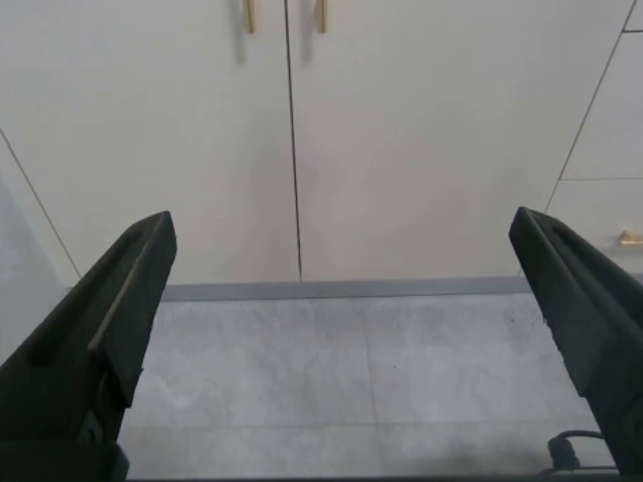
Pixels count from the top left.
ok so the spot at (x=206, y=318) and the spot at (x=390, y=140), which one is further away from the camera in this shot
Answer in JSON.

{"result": "spot at (x=206, y=318)"}

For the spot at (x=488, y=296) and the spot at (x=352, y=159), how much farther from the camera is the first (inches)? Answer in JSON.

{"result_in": 12.3}

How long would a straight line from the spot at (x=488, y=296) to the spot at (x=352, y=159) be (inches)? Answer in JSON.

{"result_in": 20.1}

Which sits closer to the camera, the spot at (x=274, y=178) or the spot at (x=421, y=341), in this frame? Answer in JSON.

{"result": "spot at (x=274, y=178)"}

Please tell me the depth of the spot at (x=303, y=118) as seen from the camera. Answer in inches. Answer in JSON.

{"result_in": 24.6}

